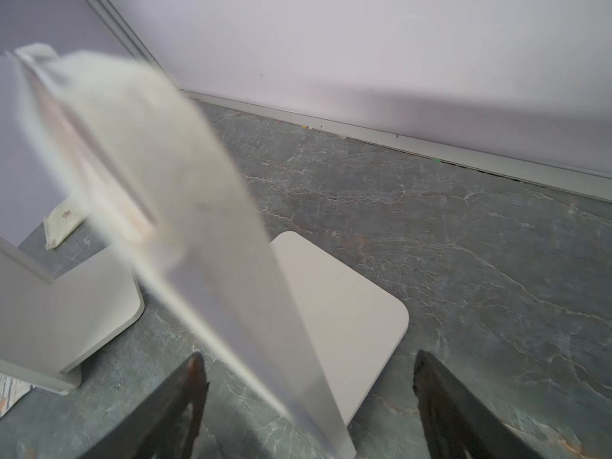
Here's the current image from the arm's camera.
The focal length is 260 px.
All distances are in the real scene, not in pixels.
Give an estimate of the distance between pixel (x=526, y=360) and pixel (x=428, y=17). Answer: 23.4 centimeters
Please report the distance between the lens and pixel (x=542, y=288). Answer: 17.6 centimeters
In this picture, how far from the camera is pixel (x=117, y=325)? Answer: 30.1 centimeters
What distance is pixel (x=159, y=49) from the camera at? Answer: 52.1 centimeters
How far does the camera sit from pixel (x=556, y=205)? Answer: 19.6 centimeters
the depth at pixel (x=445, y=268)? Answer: 20.5 centimeters
